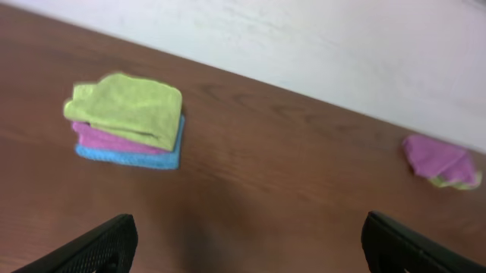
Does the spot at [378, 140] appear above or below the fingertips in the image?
above
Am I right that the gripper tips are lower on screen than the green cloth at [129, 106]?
yes
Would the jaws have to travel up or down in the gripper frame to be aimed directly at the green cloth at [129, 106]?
down
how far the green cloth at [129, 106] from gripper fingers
35.2cm
